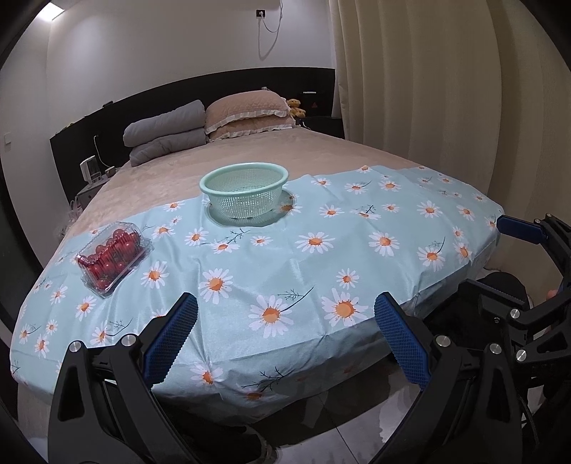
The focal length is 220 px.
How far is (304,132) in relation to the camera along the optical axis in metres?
1.34

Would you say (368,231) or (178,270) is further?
(368,231)

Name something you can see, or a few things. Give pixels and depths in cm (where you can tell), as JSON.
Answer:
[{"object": "mint green perforated basket", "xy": [244, 190]}, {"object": "daisy-print cloth", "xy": [321, 271], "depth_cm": 33.7}]

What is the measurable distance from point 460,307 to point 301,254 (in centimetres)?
28.9

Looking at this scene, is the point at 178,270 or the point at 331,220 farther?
the point at 331,220

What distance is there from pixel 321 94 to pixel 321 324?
2.23 meters

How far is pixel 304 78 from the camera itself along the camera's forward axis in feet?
5.83

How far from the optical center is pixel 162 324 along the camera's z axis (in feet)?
0.26

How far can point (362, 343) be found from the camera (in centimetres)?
27.9

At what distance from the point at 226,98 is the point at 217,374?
1.80 meters

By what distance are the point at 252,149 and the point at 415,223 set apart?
87.3 cm

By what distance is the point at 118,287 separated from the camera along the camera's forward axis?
0.31 m

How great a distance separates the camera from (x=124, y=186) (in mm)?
857

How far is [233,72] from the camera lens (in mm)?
1542

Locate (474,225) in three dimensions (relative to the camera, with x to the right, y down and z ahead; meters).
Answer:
(0.459, -0.018, 0.389)

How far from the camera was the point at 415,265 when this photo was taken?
12.86 inches

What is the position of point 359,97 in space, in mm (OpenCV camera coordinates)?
(614, -1123, 1512)

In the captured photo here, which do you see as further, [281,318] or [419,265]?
[419,265]
